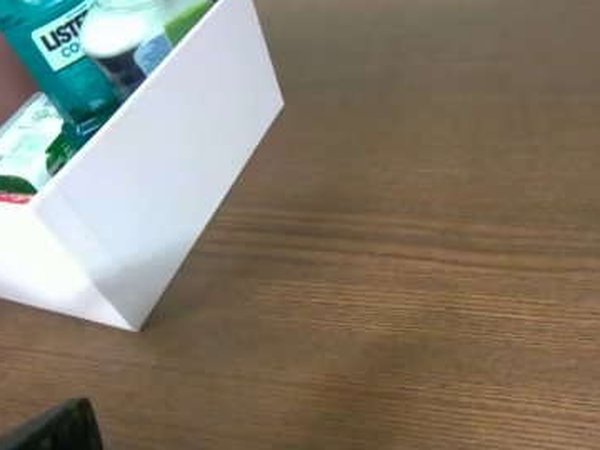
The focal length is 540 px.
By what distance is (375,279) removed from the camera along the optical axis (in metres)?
0.27

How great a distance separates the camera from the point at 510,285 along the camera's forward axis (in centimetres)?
24.6

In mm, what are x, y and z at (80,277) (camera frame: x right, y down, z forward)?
(-95, 23, 249)

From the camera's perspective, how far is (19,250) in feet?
0.83

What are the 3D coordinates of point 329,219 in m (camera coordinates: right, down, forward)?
(0.017, -0.003, 0.304)

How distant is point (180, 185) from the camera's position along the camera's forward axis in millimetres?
294

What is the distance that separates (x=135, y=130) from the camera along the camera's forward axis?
256 millimetres

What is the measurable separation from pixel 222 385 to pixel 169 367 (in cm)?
3.1

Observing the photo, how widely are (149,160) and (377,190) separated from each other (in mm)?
124

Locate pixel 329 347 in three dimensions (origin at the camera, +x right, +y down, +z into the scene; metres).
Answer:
(0.014, 0.057, 0.250)

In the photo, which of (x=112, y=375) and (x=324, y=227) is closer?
(x=112, y=375)

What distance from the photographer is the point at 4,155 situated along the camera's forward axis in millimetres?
368

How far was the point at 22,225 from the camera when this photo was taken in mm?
229

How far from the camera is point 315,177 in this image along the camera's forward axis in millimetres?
329

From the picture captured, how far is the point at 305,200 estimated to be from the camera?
318mm

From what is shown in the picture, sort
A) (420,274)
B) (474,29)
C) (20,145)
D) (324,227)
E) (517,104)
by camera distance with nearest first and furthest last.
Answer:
(420,274), (324,227), (517,104), (20,145), (474,29)

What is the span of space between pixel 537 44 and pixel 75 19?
0.980ft

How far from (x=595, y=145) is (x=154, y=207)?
0.24 m

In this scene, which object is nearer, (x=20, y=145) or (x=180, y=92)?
(x=180, y=92)

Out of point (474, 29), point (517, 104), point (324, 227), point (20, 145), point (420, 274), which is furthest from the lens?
point (474, 29)

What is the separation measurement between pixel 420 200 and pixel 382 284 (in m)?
0.06

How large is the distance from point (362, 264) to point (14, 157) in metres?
0.24

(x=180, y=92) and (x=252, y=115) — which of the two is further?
(x=252, y=115)
